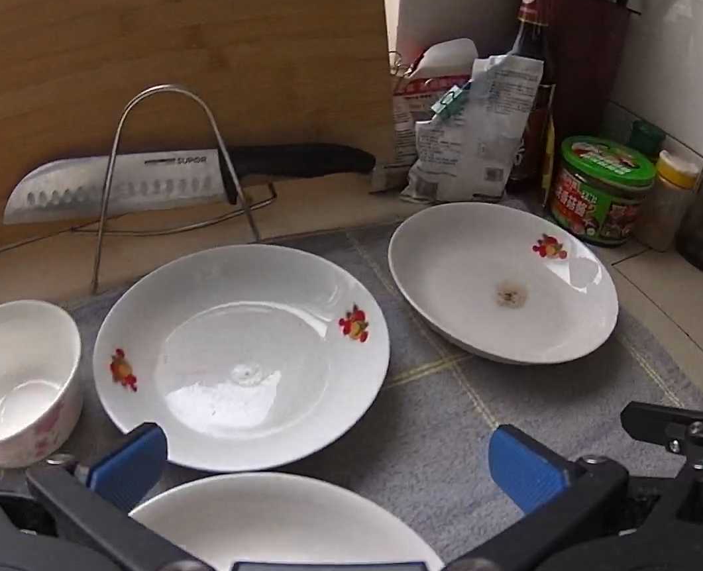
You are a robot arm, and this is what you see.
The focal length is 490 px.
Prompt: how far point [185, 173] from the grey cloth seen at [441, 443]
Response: Around 262 millimeters.

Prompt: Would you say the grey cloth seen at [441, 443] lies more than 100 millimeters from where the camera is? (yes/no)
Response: Yes.

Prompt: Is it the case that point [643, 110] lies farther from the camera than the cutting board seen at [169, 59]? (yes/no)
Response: Yes.

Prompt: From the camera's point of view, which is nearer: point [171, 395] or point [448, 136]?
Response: Point [171, 395].

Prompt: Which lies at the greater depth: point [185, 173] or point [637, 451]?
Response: Point [185, 173].

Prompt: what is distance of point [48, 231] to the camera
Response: Around 328 millimeters.

